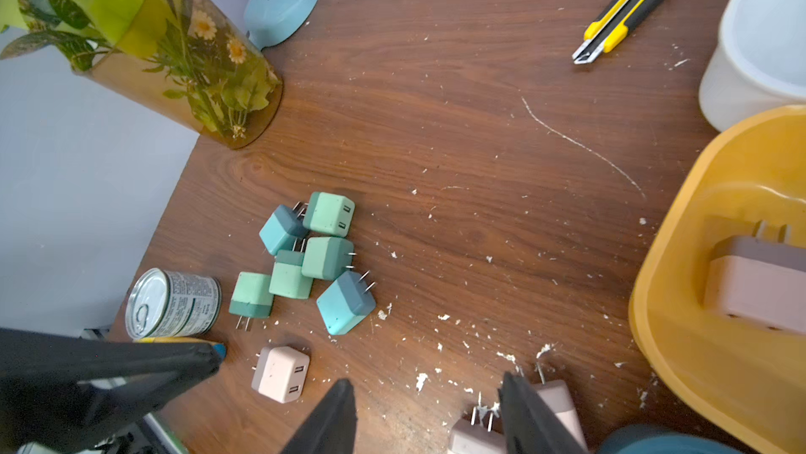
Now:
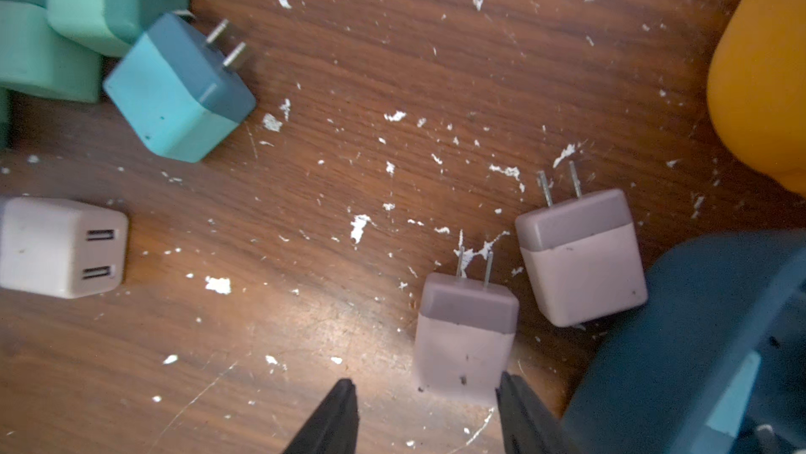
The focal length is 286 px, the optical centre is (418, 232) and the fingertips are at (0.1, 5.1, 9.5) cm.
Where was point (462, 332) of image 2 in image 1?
out of view
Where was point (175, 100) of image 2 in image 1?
[343, 310]
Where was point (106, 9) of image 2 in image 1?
[323, 269]
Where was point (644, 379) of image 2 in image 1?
out of view
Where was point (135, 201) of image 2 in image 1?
[313, 349]
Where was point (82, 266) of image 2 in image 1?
[290, 386]
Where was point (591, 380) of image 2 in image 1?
out of view
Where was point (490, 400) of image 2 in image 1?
out of view
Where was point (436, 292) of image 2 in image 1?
[457, 436]
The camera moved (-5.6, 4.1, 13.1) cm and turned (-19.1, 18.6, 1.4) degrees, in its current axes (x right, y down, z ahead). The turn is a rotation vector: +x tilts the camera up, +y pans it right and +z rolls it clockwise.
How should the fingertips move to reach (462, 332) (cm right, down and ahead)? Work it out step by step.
In image 1: out of view, so can't triangulate
Estimated depth ≈ 12.8 cm
Right of the camera ≈ 2.0 cm
Down from the camera ≈ 4.2 cm
Offset = (right, down, depth) − fingertips = (2.0, 4.2, 12.8) − (0.1, 5.1, 9.5) = (1.9, -0.9, 3.3) cm
Between the fingers? no
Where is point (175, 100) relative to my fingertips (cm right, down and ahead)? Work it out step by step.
In image 1: (343, 310)
Lens distortion: small, but non-square pixels can throw off triangulation
Estimated depth ≈ 13.3 cm
Right of the camera ≈ -11.4 cm
Down from the camera ≈ -5.8 cm
Offset = (right, down, depth) − fingertips = (-11.4, -5.8, 13.3) − (0.1, 5.1, 9.5) = (-11.5, -10.9, 3.8) cm
Between the fingers? no
